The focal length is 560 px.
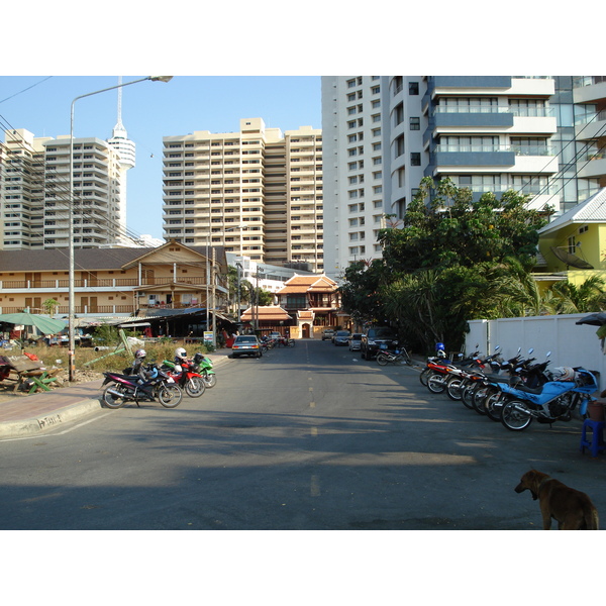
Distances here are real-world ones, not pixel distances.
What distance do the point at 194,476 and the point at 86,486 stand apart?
1.32 m

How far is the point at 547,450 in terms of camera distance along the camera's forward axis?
8.84 m

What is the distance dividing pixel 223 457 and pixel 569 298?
1501 centimetres

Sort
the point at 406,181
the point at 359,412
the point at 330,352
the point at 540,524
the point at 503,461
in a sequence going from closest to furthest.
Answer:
the point at 540,524, the point at 503,461, the point at 359,412, the point at 330,352, the point at 406,181

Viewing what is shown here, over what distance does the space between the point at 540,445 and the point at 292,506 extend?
5.22m

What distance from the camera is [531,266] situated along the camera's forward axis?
28.2 metres

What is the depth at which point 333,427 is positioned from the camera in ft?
35.6

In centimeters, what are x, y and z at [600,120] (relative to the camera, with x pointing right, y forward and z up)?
(2664, 5019, 1633)

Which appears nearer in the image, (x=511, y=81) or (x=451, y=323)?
(x=451, y=323)

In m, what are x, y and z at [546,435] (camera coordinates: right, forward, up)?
(4.41, 10.12, -2.40)

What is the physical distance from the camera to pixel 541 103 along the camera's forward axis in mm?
50125

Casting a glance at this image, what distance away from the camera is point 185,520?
5531 millimetres

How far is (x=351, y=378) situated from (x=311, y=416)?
30.2 feet

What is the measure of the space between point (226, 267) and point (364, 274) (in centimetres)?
2905

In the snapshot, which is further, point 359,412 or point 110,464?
point 359,412

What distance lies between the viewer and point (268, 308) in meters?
78.9

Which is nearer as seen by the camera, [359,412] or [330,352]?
[359,412]

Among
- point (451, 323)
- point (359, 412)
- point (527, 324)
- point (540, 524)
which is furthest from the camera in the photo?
point (451, 323)

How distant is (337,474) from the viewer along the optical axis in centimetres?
732

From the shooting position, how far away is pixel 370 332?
3403cm

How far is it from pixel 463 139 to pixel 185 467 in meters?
48.1

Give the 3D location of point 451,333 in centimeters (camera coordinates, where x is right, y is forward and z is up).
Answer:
(783, 2945, -162)

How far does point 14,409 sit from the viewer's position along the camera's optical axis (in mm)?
12734
